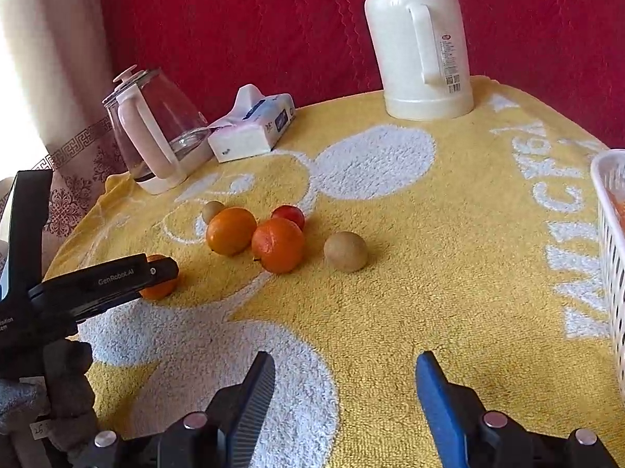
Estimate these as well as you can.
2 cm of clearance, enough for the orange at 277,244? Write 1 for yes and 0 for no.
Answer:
0
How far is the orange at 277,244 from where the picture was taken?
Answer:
21.2 cm
